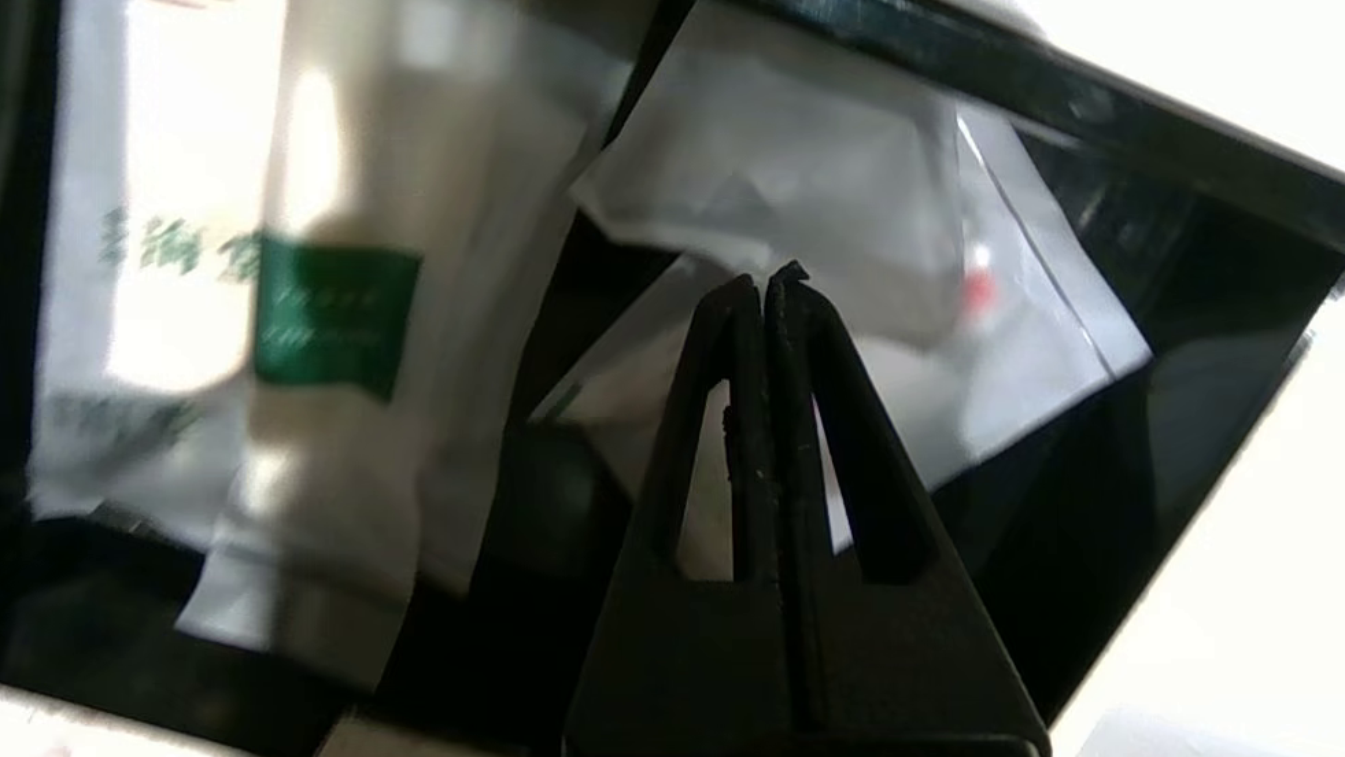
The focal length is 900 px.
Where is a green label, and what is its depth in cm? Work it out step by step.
Position in the image: (335, 317)
Endpoints: (257, 305), (406, 327)
Size in pixels = √((406 − 257)² + (327 − 305)²) = 151 px
Real size ≈ 2.4 cm
Depth = focal length × real size ÷ size in pixels = 900 × 2.4 ÷ 151 = 14.3 cm
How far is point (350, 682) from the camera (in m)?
0.170
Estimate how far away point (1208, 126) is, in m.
0.109
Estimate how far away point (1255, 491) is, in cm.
20.1
